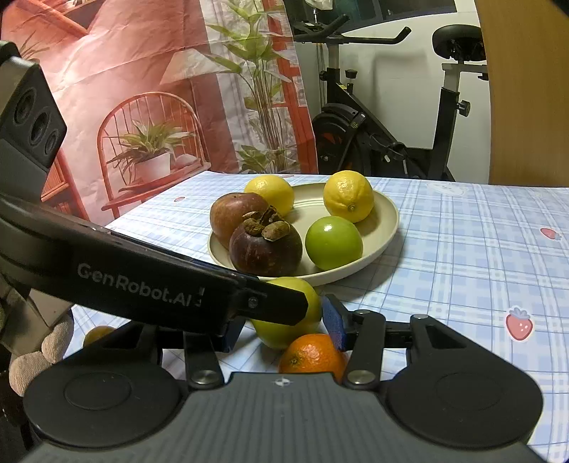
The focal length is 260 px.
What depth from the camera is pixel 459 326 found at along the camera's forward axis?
13.9 centimetres

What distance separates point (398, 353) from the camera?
0.452ft

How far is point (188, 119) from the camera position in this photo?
879 mm

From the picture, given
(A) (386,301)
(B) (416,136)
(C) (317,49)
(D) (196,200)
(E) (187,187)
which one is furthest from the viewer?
(C) (317,49)

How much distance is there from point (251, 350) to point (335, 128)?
45.37 inches

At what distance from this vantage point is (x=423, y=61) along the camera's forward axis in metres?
0.86

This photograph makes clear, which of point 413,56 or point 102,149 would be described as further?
point 413,56

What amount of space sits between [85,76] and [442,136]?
4.115 ft

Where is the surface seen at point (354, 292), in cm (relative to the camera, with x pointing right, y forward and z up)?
(5.6, 19.6, -4.5)

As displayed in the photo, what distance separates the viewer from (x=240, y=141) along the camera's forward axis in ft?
3.34

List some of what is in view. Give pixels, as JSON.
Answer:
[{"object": "yellow-green fruit", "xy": [285, 329]}, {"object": "beige plate", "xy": [391, 214]}]

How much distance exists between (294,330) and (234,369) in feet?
0.20

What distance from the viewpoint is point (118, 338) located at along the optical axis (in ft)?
0.22

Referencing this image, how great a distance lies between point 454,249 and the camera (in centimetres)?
20.7

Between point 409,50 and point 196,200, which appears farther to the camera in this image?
point 409,50

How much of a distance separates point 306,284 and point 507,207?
29.5 centimetres

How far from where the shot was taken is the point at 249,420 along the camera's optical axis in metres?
0.04

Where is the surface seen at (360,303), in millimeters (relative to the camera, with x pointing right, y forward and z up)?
(57, 185, -51)
